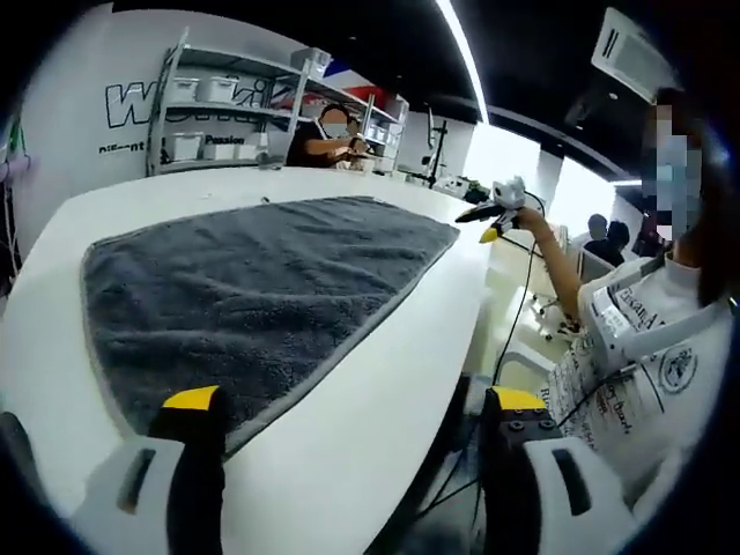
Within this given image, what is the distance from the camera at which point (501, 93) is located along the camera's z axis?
3022mm

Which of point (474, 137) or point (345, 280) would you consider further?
point (474, 137)

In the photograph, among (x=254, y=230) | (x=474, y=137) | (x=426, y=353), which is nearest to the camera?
(x=426, y=353)

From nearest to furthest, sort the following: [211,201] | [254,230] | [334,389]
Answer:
[334,389] → [254,230] → [211,201]

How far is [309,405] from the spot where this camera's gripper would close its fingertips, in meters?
0.04

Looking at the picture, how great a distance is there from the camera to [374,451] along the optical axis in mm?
108

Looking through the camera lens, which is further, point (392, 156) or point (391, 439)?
point (392, 156)

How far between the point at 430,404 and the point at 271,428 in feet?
0.33

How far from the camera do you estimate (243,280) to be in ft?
0.67

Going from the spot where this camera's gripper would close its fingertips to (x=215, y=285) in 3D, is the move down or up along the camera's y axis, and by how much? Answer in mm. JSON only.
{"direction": "up", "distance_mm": 45}

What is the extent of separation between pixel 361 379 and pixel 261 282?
0.410 ft

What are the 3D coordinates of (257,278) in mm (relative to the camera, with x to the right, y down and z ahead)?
(-97, -1, 213)

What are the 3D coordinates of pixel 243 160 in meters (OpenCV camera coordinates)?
(-1.181, -1.186, 2.025)

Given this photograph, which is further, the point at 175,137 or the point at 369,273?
the point at 175,137

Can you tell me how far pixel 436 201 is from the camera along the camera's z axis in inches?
43.40

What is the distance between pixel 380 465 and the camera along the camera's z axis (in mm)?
101

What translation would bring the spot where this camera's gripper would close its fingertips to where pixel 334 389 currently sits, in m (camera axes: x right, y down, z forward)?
(-0.014, 0.019, 0.017)

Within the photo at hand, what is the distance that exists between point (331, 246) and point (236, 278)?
0.14 m

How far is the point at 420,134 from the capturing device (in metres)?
4.89

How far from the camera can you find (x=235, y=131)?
225.6 cm

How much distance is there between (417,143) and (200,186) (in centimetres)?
557.2

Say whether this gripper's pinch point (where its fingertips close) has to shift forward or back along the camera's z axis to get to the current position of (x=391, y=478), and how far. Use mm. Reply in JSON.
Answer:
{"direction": "back", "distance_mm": 30}

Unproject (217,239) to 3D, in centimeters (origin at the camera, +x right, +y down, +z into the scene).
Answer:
(-17.9, -4.9, 26.4)

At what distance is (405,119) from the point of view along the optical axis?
181.81 inches

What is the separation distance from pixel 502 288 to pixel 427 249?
2.68 m

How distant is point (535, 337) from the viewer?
1.74 m

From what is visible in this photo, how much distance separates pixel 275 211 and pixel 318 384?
360 mm
